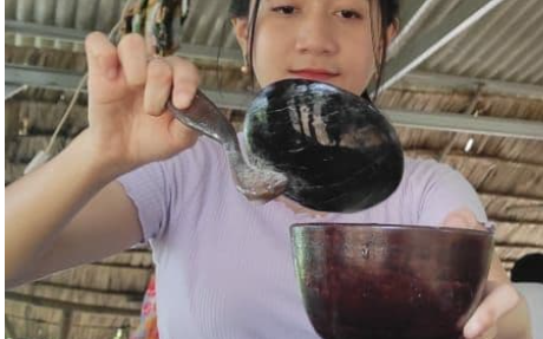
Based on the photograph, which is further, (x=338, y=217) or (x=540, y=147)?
(x=540, y=147)

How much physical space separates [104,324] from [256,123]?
5.59 meters

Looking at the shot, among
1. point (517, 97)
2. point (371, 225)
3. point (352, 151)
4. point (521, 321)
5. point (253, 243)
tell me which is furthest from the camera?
point (517, 97)

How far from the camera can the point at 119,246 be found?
1.06 meters

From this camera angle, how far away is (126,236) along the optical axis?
1.06 meters

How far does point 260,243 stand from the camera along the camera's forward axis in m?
1.05

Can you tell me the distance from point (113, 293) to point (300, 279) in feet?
17.5

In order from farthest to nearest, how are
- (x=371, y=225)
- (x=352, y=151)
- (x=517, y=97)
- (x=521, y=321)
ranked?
1. (x=517, y=97)
2. (x=521, y=321)
3. (x=352, y=151)
4. (x=371, y=225)

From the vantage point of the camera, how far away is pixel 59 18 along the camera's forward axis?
126 inches

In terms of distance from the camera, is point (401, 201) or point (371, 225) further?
point (401, 201)

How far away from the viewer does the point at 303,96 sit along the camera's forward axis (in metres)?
0.69

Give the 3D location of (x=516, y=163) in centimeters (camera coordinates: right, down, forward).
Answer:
(155, -4, 491)

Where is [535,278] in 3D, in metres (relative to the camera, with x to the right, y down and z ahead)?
(0.93, 0.39, 2.75)

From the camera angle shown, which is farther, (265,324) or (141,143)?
(265,324)

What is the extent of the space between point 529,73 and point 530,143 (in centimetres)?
112

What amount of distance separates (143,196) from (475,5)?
200 cm

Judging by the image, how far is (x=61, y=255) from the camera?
96cm

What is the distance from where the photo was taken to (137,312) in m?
5.91

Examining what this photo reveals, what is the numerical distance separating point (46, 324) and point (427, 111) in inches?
136

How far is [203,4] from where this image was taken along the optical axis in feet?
10.1

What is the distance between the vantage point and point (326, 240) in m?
0.60

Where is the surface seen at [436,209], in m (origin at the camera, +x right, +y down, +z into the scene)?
(0.22, 0.05, 1.04)

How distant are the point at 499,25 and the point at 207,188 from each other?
2.47 metres
